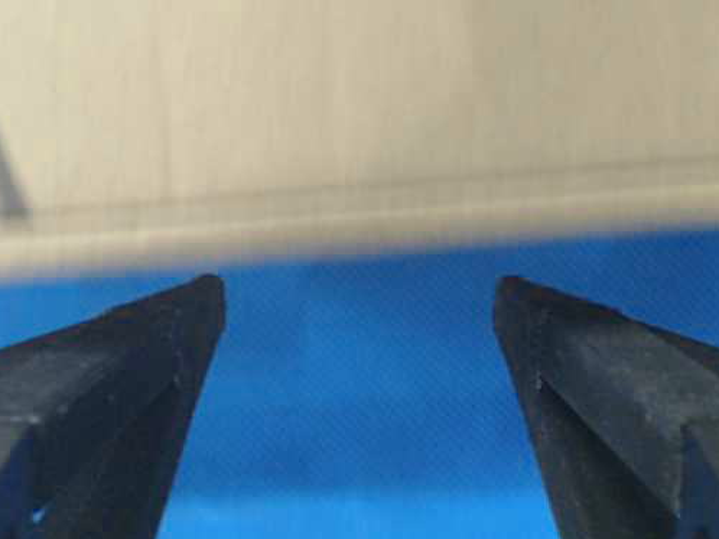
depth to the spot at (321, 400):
18.6 centimetres
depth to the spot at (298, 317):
18.3 centimetres
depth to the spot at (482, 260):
18.6 centimetres
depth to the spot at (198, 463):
18.6 centimetres
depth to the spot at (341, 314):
18.4 centimetres
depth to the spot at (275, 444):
18.7 centimetres
